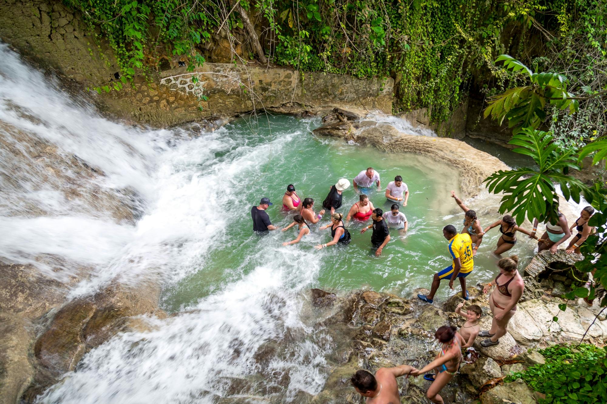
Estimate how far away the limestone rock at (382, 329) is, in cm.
453.5
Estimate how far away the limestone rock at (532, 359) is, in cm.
360.5
